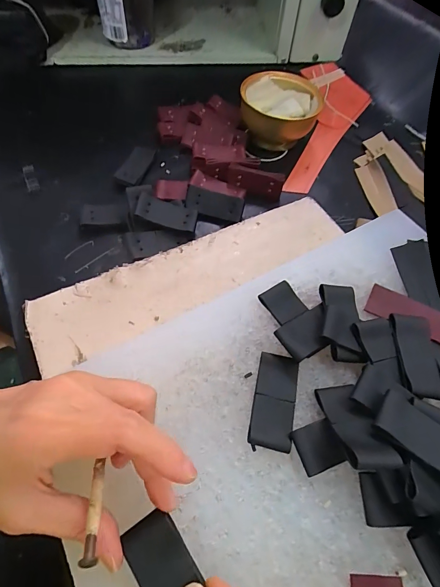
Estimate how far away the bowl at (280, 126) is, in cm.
42.6
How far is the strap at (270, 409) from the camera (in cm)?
22.2
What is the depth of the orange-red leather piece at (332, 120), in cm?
46.6
